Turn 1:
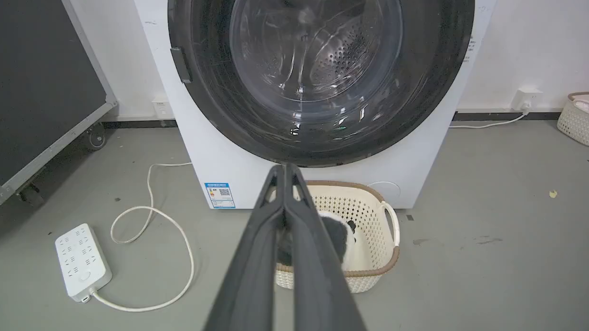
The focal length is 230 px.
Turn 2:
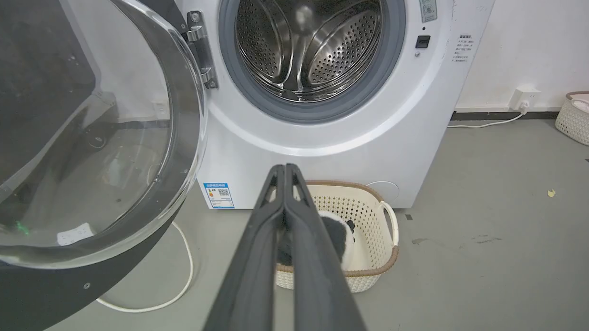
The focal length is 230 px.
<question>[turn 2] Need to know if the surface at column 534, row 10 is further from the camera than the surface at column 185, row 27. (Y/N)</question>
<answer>Y</answer>
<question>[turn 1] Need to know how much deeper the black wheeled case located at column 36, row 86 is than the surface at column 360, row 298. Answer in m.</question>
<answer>approx. 0.184 m</answer>
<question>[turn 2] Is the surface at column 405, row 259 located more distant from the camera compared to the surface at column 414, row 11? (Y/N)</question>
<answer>Y</answer>
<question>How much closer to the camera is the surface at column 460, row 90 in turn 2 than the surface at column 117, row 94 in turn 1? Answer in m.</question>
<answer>0.630 m</answer>
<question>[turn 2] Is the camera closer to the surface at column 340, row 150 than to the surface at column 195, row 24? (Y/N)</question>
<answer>N</answer>
